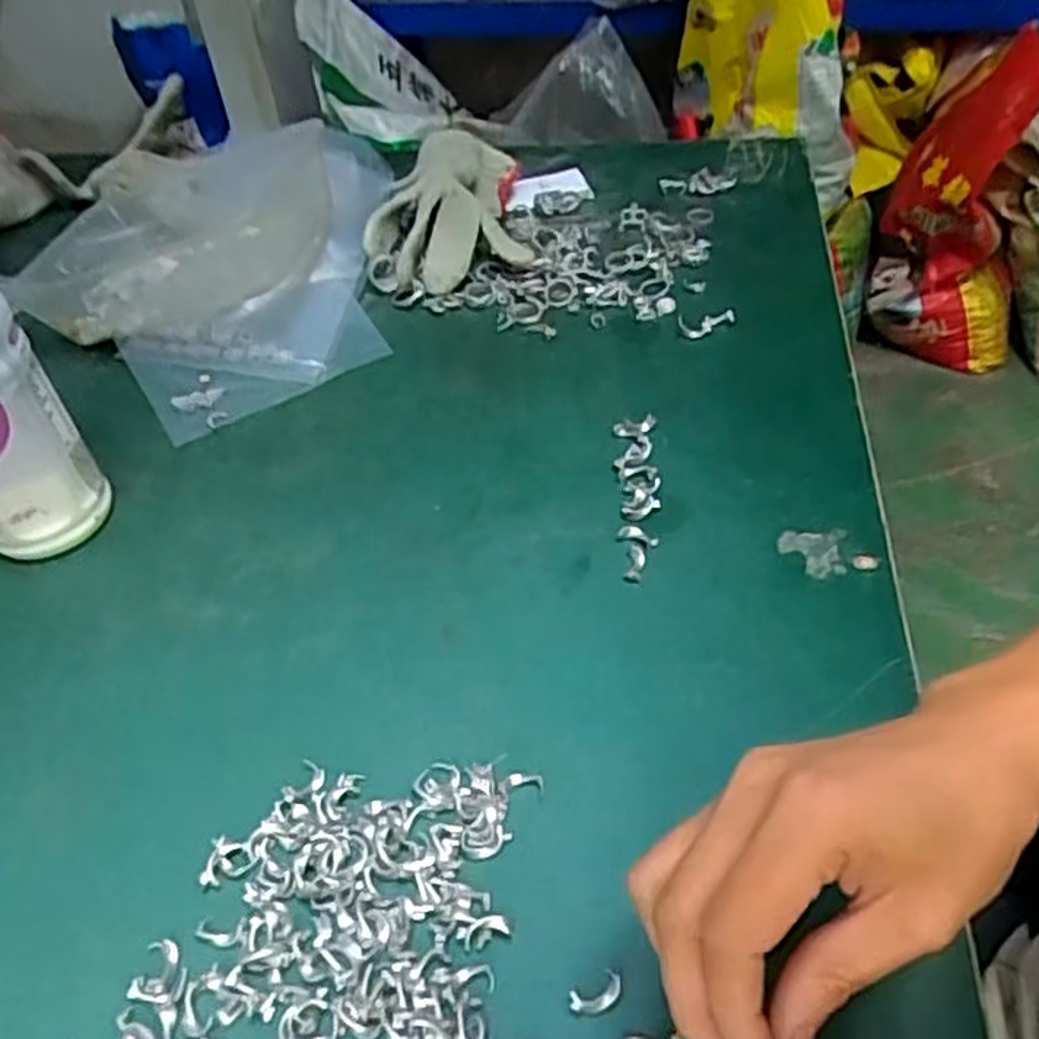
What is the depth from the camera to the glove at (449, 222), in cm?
66.8
